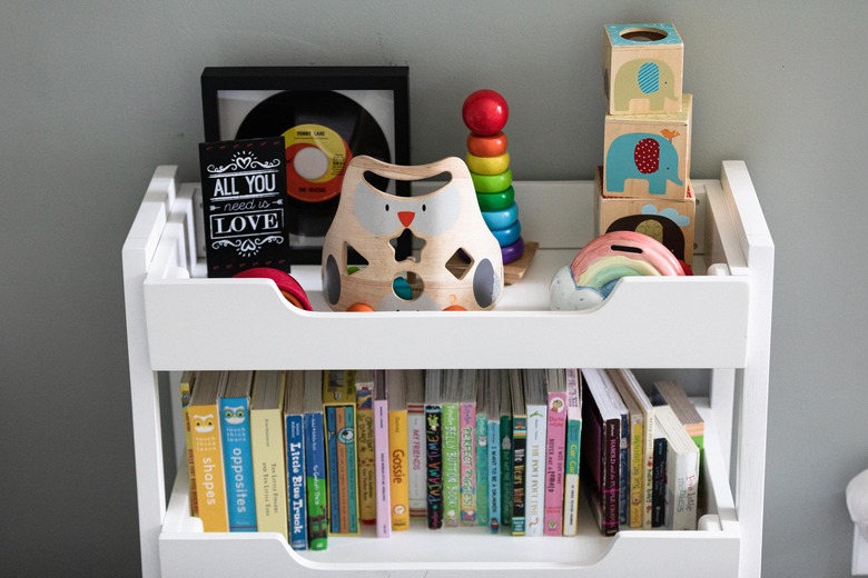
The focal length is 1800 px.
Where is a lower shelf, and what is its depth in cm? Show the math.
Location: (466, 545)
Edges: (164, 554), (738, 536)
Size in the image = sqrt((738 - 164)^2 + (554 - 536)^2) = 574 px
Actual size: about 58.5 cm
Depth = focal length * actual size / size in the image = 1800 * 58.5 / 574 = 183.4 cm
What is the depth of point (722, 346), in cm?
174.5
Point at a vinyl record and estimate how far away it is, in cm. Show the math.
Location: (316, 149)
Edges: (306, 90), (327, 230)
Size in the image = sqrt((327 - 306)^2 + (230 - 90)^2) = 142 px
Actual size: about 15.2 cm
Depth = focal length * actual size / size in the image = 1800 * 15.2 / 142 = 192.7 cm
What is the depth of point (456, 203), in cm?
176.6
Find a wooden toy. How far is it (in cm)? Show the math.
Location: (431, 227)
Edges: (328, 229), (500, 256)
Size in the image = sqrt((500 - 328)^2 + (256 - 229)^2) = 174 px
Actual size: about 17.2 cm
Depth = focal length * actual size / size in the image = 1800 * 17.2 / 174 = 177.9 cm
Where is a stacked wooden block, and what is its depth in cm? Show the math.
Location: (648, 137)
Edges: (641, 26), (657, 239)
Size in the image = sqrt((657 - 641)^2 + (239 - 26)^2) = 214 px
Actual size: about 22.0 cm
Depth = focal length * actual size / size in the image = 1800 * 22.0 / 214 = 185.0 cm
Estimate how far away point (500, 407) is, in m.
1.906
